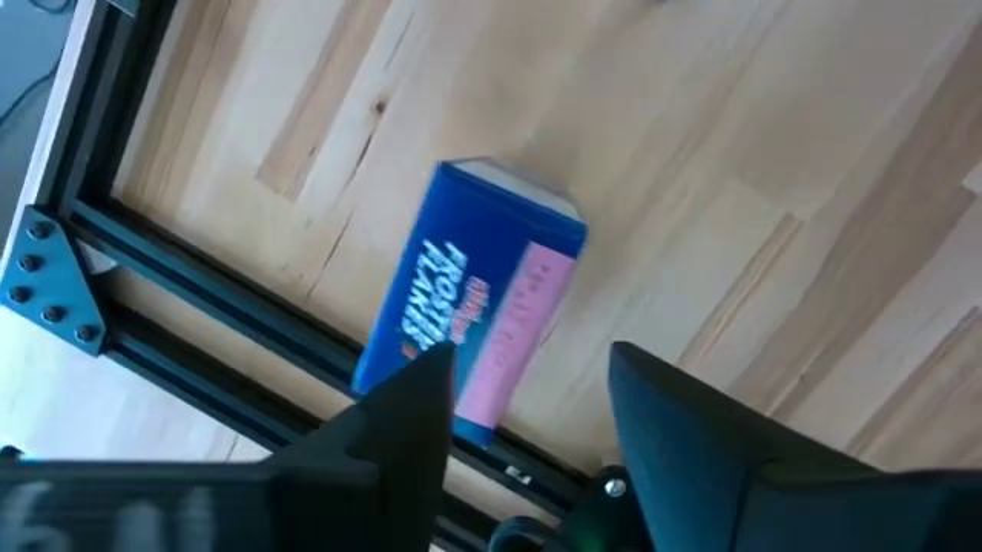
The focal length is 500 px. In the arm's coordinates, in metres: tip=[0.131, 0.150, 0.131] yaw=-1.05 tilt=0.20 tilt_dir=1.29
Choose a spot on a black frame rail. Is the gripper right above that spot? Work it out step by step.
Black frame rail: at (186, 292)
Spot straight below the gripper: (549, 307)
Error right in the picture ~ -0.191 m
Error up in the picture ~ -0.017 m (as if seen from straight overhead; perspective puts the point's pixel above the landing spot)
Picture right, in the arm's axes = (cos(yaw), sin(yaw)) = (cos(-1.05), sin(-1.05)) = (0.498, -0.867)
Picture up, in the arm's axes = (-sin(yaw), cos(yaw)) = (0.867, 0.498)
Move = error right * picture right + error up * picture up = -0.191 * (0.498, -0.867) + (-0.017) * (0.867, 0.498) = (-0.110, 0.157) m
Goal = tip + move = (0.131, 0.150) + (-0.110, 0.157) = (0.021, 0.307) m
Length of the move = sqrt((-0.110)**2 + 0.157**2) = 0.192 m
Lined up (within 0.02 m)? 0.192 >= 0.02, so no
